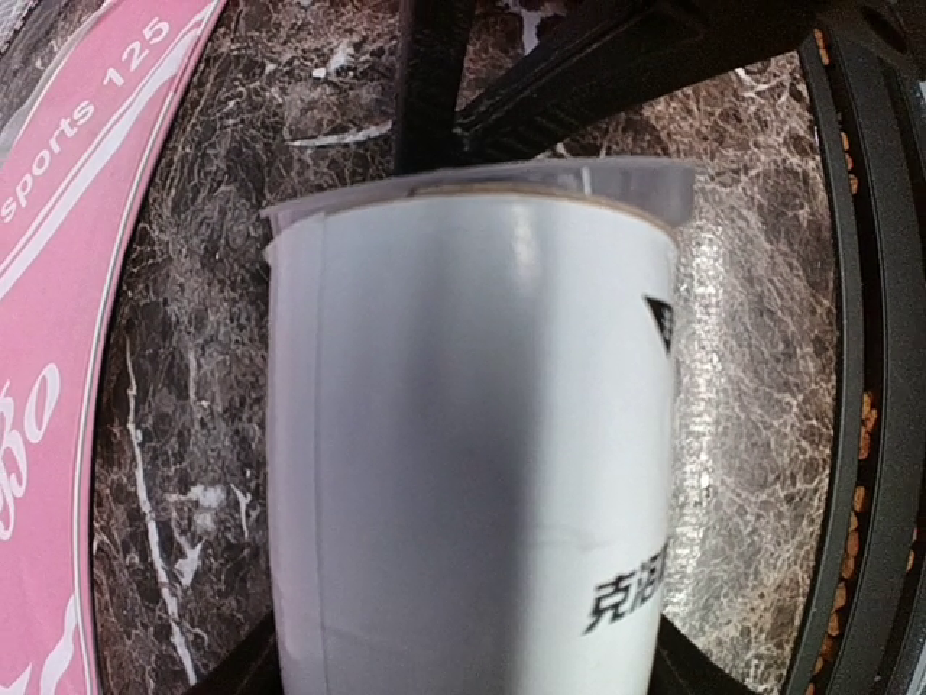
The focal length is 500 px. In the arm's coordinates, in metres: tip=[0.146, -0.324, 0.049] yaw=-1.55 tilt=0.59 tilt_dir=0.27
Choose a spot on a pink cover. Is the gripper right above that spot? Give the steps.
Pink cover: at (75, 174)
Where the gripper would land: (484, 563)
Error right in the picture ≈ -0.178 m
Error up in the picture ≈ 0.148 m
Picture right, in the arm's axes = (cos(yaw), sin(yaw)) = (cos(-1.55), sin(-1.55)) = (0.021, -1.000)
Picture up, in the arm's axes = (-sin(yaw), cos(yaw)) = (1.000, 0.021)
Move = error right × picture right + error up × picture up = -0.178 × (0.021, -1.000) + 0.148 × (1.000, 0.021) = (0.144, 0.181) m
Goal = tip + move = (0.146, -0.324) + (0.144, 0.181) = (0.290, -0.143) m
Length of the move = √(0.144² + 0.181²) = 0.231 m
Lined up (within 0.02 m)? 0.231 ≥ 0.02, so no
